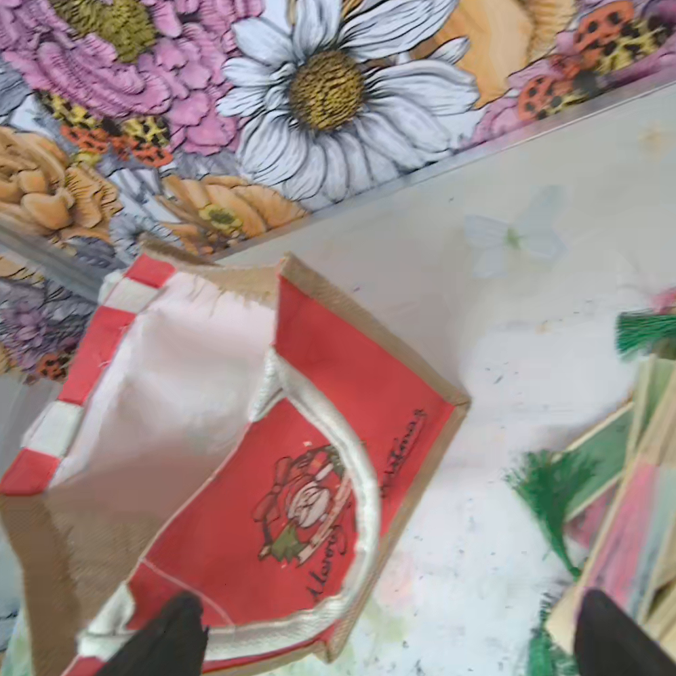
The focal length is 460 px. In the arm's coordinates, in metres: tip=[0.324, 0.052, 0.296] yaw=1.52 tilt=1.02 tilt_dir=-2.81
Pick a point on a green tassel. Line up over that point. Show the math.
Green tassel: pixel (550, 479)
Going straight down, the gripper lands at: (603, 594)
Error right in the picture ~ -0.024 m
Error up in the picture ~ 0.074 m
Picture right, in the arm's axes = (cos(yaw), sin(yaw)) = (cos(1.52), sin(1.52)) = (0.051, 0.999)
Picture up, in the arm's axes = (-sin(yaw), cos(yaw)) = (-0.999, 0.051)
Move = error right * picture right + error up * picture up = -0.024 * (0.051, 0.999) + 0.074 * (-0.999, 0.051) = (-0.075, -0.020) m
Target = tip + move = (0.324, 0.052) + (-0.075, -0.020) = (0.249, 0.032) m
Distance to move = sqrt((-0.075)**2 + (-0.020)**2) = 0.078 m
Lined up before the move (within 0.02 m)? 0.078 >= 0.02, so no
